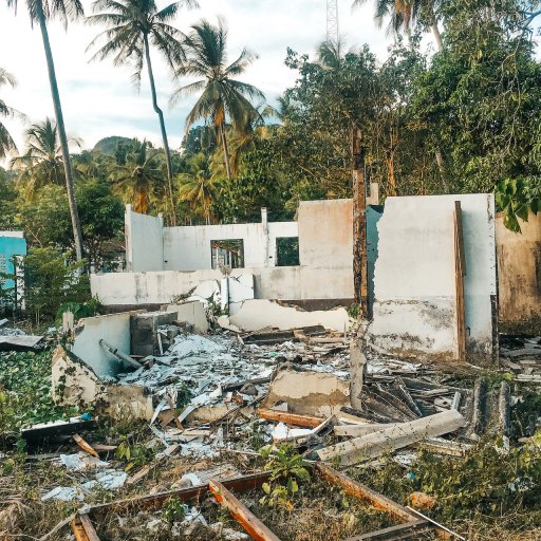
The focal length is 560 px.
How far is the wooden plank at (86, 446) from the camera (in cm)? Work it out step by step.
Endpoints: (73, 434), (97, 457)
Actual span ≈ 34.3 cm
Span in pixels = √((97 − 73)² + (457 − 434)²) = 33 px
Depth = focal length × actual span / span in pixels = 560 × 34.3 / 33 = 582.1 cm
